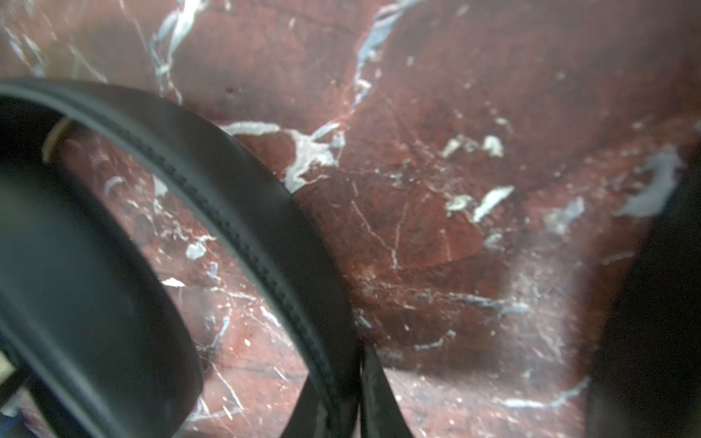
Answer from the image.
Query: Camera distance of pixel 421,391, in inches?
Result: About 3.7in from the camera.
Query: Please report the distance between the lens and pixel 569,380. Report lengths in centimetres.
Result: Estimated at 7.6cm.
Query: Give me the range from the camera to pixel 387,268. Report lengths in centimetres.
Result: Its depth is about 8.4cm.
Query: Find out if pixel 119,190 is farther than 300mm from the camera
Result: Nope
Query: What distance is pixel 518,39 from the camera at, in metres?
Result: About 0.057m from the camera.
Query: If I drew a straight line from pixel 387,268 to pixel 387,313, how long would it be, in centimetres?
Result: Roughly 1.7cm.
